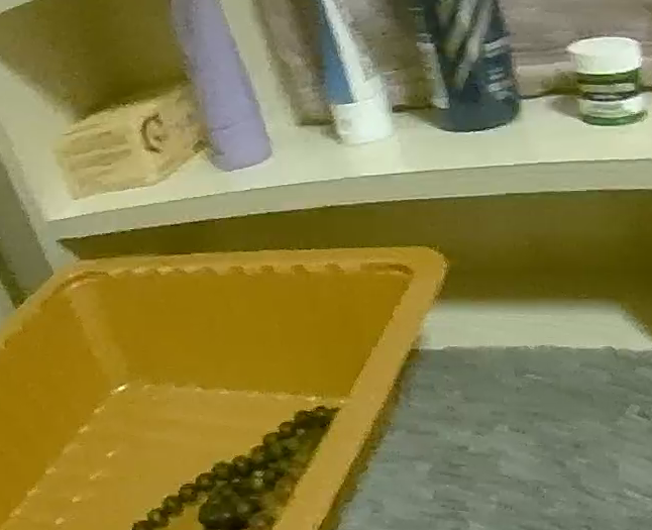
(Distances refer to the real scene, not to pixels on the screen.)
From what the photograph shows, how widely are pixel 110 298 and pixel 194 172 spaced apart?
81 millimetres

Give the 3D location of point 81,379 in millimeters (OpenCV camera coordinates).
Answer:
(-129, 59, 381)

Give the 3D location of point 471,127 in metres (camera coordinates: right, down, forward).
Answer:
(0.068, -0.064, 0.343)

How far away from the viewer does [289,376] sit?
13.98 inches

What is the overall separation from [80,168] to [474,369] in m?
0.244

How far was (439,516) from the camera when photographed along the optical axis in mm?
270

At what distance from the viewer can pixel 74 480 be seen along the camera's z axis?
1.118 feet

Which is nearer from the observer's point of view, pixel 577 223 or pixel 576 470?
pixel 576 470

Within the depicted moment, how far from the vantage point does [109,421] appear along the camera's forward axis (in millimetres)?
375

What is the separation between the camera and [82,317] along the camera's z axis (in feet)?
1.272

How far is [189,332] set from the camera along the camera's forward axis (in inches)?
14.63

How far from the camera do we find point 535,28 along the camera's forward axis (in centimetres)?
34.4

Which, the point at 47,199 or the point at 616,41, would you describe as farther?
the point at 47,199

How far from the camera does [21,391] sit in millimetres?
351

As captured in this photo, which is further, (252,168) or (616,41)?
(252,168)

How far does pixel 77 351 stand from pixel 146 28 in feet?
0.662

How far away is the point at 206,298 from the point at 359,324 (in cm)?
7.8

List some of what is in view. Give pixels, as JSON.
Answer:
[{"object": "beads", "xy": [236, 496]}]
